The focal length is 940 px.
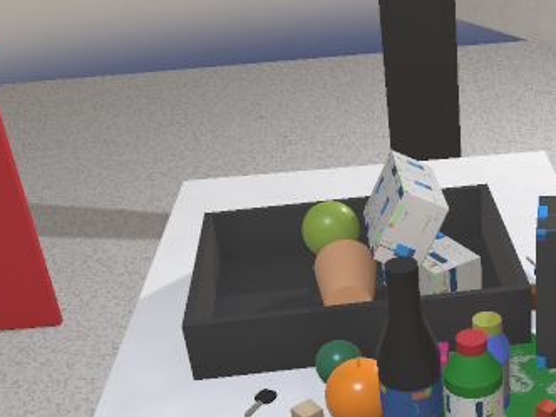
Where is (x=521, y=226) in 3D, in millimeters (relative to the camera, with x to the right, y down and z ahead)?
(355, 25, 1344)

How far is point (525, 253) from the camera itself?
1.271 m

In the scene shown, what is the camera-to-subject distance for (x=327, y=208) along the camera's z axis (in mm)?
1222

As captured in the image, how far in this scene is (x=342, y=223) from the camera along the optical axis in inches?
47.75

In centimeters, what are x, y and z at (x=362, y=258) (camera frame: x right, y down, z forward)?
(10.5, 6.2, 116.8)

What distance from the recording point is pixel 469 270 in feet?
3.687

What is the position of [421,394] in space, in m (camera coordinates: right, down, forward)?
(0.129, 0.169, 0.837)

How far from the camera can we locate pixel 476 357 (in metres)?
0.870

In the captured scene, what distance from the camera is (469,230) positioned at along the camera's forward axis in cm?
133.3

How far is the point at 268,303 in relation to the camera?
1.235 metres

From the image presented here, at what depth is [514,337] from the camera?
1.071 metres

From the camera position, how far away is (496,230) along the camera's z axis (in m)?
1.195
